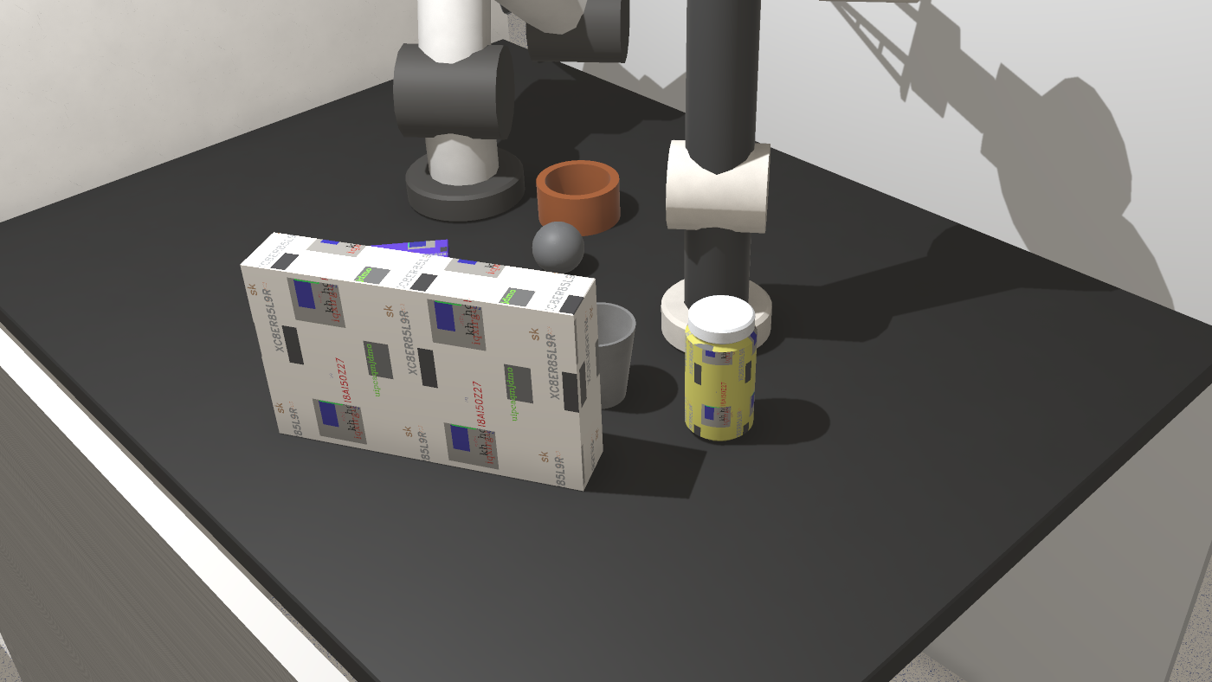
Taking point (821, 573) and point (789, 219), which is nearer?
point (821, 573)

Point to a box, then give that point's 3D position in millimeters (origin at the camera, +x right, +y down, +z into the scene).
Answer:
[430, 357], at (-146, 13, 1050)

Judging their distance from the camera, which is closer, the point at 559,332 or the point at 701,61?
the point at 559,332

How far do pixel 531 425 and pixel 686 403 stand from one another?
15.4cm

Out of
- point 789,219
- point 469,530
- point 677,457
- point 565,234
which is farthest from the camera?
point 789,219

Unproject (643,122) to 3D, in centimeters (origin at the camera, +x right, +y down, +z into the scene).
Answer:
(5.0, -29.1, 167.8)

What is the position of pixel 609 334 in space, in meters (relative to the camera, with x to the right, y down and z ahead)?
(0.003, -0.006, 1.192)

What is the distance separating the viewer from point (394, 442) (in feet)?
3.68

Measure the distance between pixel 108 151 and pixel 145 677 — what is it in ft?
2.54

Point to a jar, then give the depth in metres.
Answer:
(720, 368), 1.079 metres

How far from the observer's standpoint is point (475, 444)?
1.09 meters

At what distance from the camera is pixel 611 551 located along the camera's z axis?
102.4cm

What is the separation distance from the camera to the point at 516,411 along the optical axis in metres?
1.05

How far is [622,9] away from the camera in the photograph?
1.54m

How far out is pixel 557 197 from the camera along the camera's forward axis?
141.6cm

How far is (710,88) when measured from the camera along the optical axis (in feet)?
3.62

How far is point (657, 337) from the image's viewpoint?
127.0 centimetres

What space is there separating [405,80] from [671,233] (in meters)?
0.34

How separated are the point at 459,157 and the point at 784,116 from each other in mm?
475
